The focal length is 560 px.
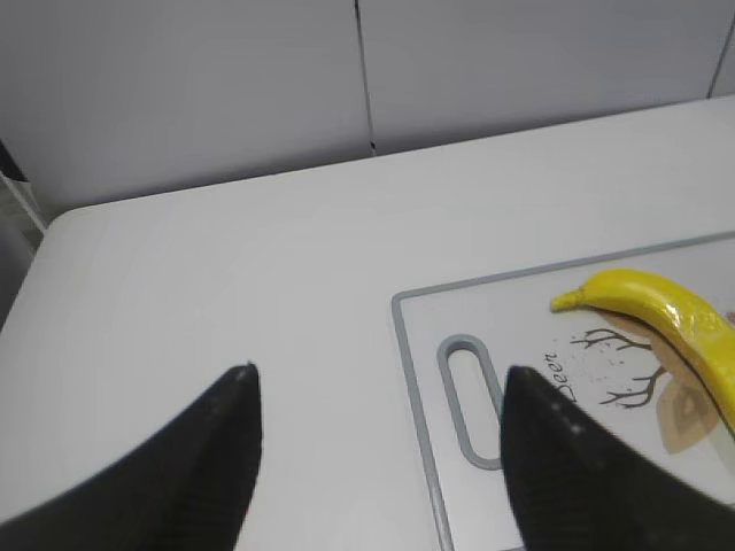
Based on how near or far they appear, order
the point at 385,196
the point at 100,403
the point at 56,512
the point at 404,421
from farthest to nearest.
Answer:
the point at 385,196, the point at 100,403, the point at 404,421, the point at 56,512

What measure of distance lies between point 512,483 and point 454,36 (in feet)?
1.851

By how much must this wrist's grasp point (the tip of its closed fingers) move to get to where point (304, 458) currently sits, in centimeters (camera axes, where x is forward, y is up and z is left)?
(29.3, -11.3, 5.0)

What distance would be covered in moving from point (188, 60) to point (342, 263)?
0.262 m

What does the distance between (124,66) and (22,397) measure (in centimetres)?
33.1

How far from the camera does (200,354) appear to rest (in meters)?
0.497

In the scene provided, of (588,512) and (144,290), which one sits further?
(144,290)

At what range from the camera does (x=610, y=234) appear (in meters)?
0.530

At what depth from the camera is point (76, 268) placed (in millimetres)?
606

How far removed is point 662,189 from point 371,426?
0.376m

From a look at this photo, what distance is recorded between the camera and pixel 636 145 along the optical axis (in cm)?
62.0

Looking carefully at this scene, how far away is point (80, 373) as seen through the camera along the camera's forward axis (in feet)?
1.642

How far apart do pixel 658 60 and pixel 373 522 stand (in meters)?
0.581

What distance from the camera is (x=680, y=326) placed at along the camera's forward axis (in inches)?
16.16

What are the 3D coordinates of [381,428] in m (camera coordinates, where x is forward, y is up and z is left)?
(0.420, -0.127, -0.009)

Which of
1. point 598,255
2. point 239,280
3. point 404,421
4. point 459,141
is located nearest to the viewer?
point 404,421

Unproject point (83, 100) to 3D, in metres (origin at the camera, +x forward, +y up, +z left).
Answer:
(0.595, 0.166, 0.300)

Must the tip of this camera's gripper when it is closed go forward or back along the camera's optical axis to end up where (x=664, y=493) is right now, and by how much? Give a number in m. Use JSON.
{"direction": "back", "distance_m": 0.047}

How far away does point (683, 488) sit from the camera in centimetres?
7.6

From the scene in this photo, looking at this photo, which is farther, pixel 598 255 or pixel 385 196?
pixel 385 196

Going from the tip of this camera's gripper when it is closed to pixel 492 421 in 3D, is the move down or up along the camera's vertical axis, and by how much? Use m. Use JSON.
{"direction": "down", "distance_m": 0.086}

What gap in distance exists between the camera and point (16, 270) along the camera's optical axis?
25.59 inches

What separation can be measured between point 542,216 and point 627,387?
0.665 ft

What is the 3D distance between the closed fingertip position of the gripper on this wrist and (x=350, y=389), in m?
0.336

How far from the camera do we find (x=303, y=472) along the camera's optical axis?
405 millimetres

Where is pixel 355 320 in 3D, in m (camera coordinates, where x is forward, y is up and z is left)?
(0.498, -0.055, 0.013)

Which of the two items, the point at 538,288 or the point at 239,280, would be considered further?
the point at 239,280
